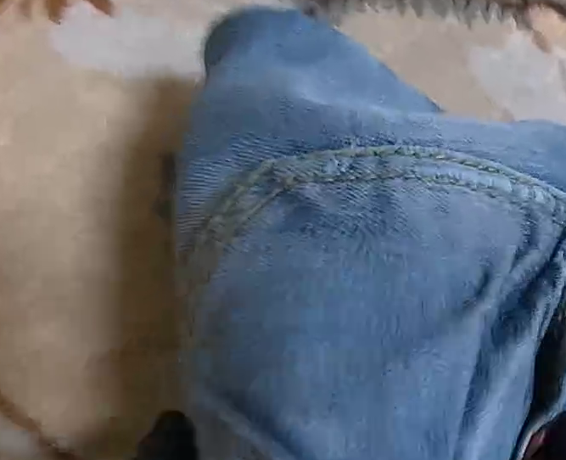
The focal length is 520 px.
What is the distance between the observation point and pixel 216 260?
0.325 ft

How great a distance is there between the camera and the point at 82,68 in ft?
0.57

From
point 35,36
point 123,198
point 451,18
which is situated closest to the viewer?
point 123,198

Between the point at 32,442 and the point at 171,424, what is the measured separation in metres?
0.04

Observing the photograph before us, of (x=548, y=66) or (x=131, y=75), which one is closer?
(x=131, y=75)

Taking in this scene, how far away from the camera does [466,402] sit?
0.08m

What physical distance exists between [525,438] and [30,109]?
171mm

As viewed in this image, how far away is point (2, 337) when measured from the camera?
11.9cm

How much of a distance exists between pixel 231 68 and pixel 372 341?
7.8 centimetres

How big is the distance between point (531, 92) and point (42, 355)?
0.915 feet

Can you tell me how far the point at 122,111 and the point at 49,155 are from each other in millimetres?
31

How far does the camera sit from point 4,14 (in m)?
0.17

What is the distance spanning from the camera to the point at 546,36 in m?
0.31

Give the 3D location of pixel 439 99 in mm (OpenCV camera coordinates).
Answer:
(72, -63, 233)

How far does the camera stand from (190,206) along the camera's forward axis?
111 mm

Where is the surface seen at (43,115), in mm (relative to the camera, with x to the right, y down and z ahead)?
(-81, -39, 159)

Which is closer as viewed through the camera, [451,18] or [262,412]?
[262,412]

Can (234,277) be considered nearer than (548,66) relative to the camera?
Yes

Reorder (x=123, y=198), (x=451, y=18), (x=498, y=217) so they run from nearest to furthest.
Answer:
(x=498, y=217), (x=123, y=198), (x=451, y=18)

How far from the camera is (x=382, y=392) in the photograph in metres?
0.08

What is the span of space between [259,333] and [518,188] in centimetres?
6.5

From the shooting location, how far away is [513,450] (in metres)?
0.08

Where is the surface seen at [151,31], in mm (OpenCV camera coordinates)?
(-55, -80, 196)
